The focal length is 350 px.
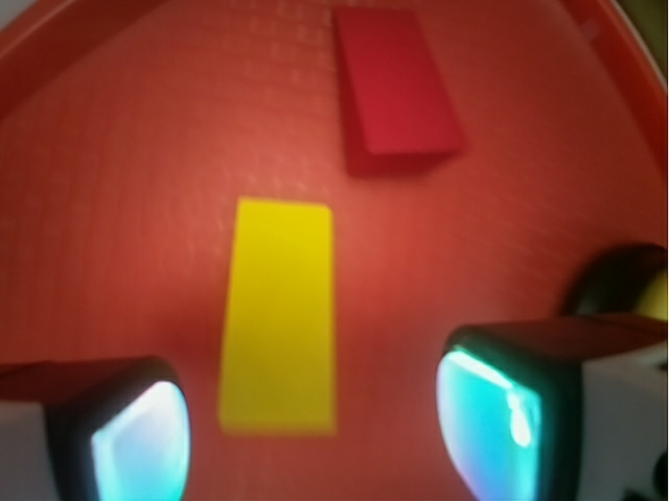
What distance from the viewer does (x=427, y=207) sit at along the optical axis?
0.114 metres

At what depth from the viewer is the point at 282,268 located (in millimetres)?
92

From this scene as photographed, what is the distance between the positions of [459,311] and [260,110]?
0.092 metres

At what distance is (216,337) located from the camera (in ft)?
0.333

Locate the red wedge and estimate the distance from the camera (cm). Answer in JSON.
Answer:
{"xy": [396, 88], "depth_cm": 9.4}

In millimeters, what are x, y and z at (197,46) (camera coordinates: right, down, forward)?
(-36, -63, 101)

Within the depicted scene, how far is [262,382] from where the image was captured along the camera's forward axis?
86 millimetres

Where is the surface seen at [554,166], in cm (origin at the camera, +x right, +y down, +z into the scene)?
(8.9, -3.3, 12.4)

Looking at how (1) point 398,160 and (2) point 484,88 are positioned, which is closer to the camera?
(1) point 398,160

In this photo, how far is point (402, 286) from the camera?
112mm

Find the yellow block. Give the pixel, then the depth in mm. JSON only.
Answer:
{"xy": [279, 316], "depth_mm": 90}

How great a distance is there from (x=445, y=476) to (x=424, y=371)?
41 mm

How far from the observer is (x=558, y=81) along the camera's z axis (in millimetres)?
125

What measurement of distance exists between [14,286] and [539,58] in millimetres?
193

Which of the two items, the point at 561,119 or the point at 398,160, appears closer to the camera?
the point at 398,160

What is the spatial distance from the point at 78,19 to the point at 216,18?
1.58 inches

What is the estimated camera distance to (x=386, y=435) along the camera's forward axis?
0.112 m

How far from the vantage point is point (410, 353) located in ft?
0.371
